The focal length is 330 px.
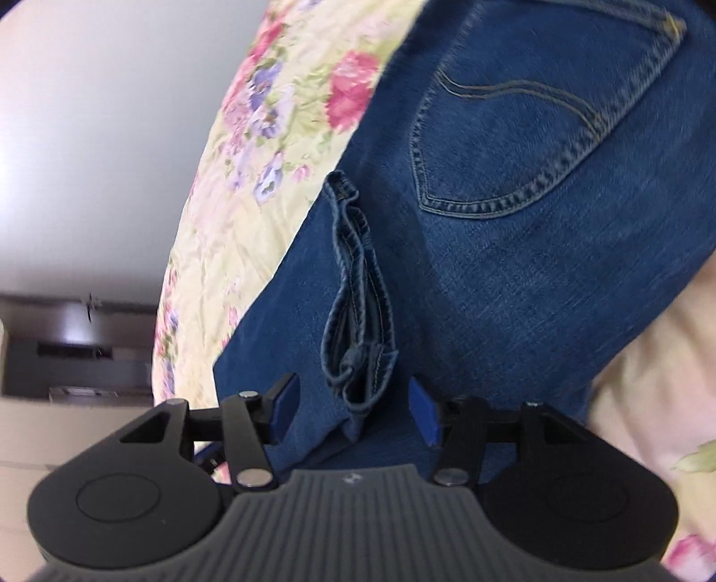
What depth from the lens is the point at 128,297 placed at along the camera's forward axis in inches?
93.69

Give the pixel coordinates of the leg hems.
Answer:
(358, 291)

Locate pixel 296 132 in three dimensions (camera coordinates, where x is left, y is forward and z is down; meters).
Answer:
(0.067, 0.356, -0.198)

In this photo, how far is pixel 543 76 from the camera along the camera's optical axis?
12.4cm

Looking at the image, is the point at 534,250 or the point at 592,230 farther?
the point at 534,250

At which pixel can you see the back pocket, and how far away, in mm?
[515,134], 146 mm

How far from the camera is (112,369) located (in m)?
3.710

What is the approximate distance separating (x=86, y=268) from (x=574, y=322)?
111.60 inches

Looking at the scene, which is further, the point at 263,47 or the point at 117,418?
the point at 117,418

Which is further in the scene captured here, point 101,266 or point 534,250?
point 101,266

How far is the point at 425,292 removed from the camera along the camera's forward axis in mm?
191

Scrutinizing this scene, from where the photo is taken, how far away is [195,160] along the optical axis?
172.8 cm

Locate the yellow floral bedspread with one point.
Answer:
(251, 179)

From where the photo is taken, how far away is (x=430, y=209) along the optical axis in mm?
193

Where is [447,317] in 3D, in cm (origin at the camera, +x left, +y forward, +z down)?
(-5.1, 17.8, 0.9)

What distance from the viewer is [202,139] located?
5.357 ft

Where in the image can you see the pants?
[515, 224]

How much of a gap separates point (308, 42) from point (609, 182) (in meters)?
0.429

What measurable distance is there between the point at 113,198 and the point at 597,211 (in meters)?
2.333

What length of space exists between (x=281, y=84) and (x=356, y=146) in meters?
0.261

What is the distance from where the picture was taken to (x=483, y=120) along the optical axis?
162 mm
